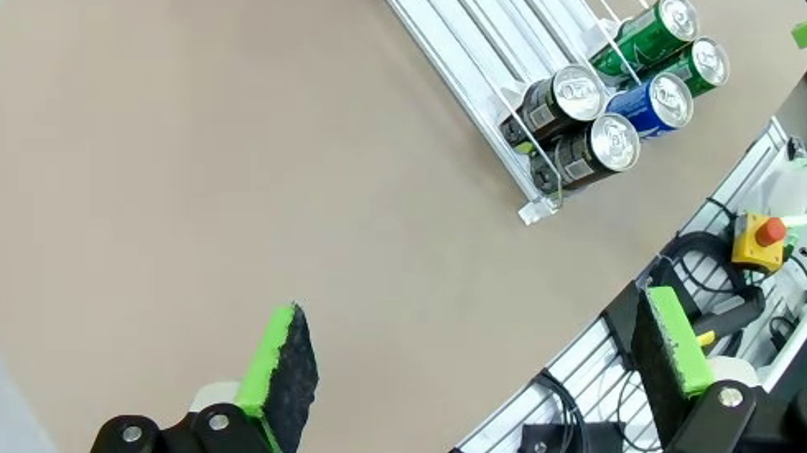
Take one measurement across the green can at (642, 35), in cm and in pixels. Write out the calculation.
Physical size ≈ 5.4 cm
Opposite edges: (631, 18), (661, 62)
Size in the image = √((661 − 631)² + (62 − 18)²) = 53 px
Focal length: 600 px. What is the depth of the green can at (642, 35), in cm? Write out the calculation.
Distance = focal length × physical size ÷ size in the image = 600 × 5.4 ÷ 53 = 61.1 cm
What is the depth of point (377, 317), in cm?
52.1
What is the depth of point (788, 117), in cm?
205.4
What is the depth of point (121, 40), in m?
0.505
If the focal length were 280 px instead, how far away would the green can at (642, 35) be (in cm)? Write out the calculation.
Distance = focal length × physical size ÷ size in the image = 280 × 5.4 ÷ 53 = 28.5 cm
